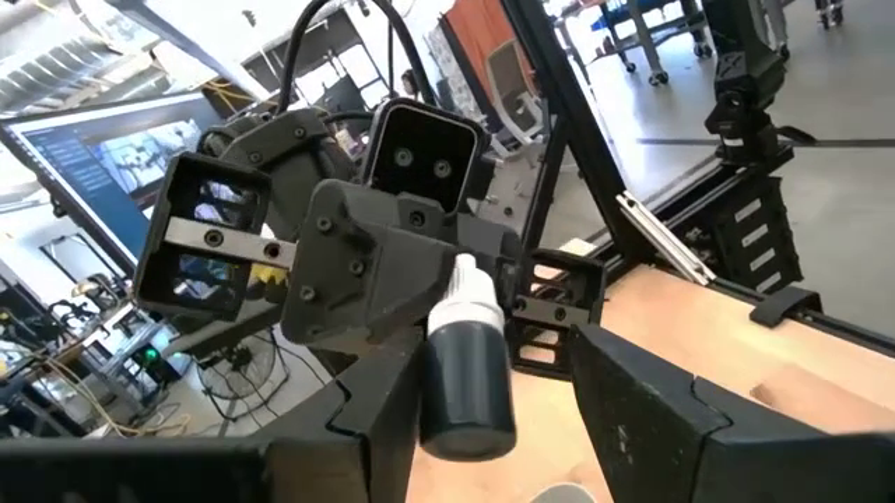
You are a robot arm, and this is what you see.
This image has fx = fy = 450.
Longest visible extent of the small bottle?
Around 4.6 centimetres
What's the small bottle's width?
Around 1.7 centimetres
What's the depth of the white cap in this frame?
Around 9.7 centimetres
